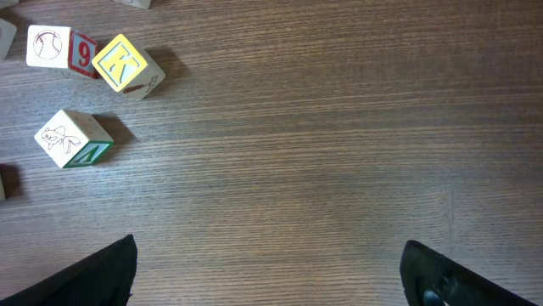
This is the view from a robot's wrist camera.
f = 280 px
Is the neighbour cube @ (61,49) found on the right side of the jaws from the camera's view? no
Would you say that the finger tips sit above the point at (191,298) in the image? yes
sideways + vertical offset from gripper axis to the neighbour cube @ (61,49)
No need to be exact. left by 15cm, up by 6cm
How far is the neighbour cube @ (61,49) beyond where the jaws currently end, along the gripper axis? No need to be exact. 13cm
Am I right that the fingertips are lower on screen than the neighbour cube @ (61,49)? yes
